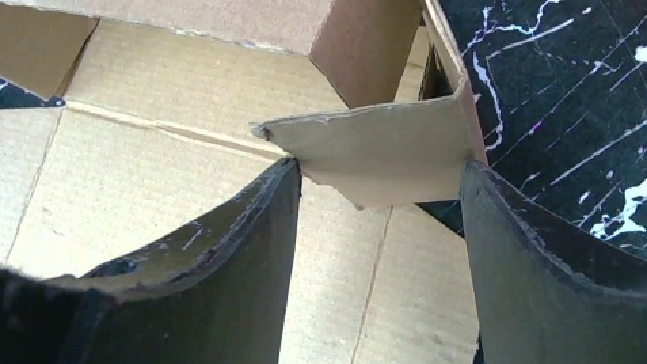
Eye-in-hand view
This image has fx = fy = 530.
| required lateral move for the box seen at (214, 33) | left |
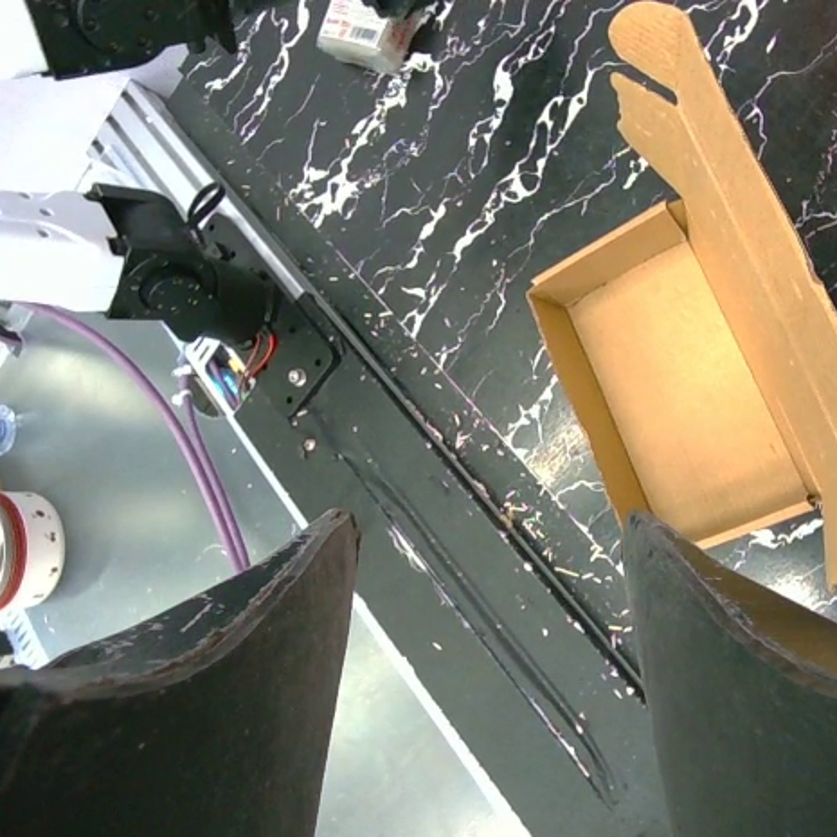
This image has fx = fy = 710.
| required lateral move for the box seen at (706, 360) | right |
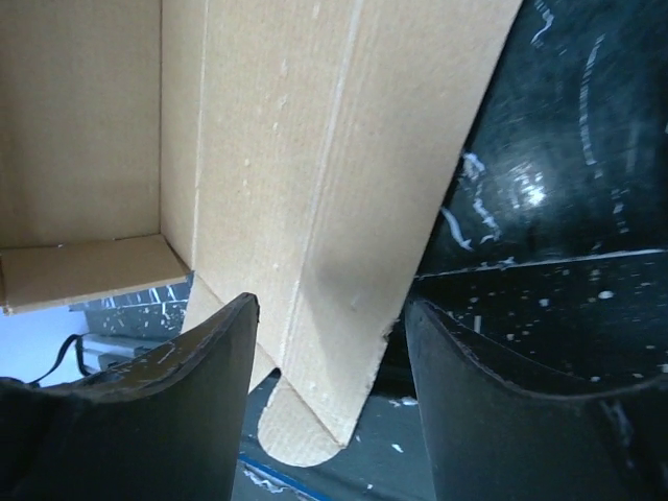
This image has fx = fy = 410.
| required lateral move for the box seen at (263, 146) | left |
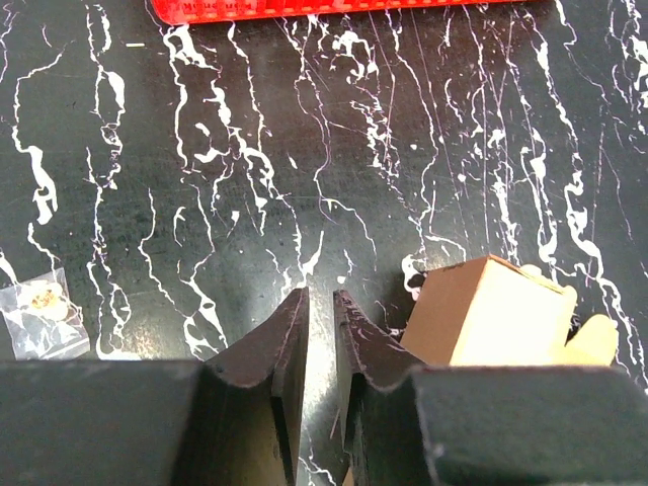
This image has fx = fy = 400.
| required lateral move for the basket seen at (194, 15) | left |
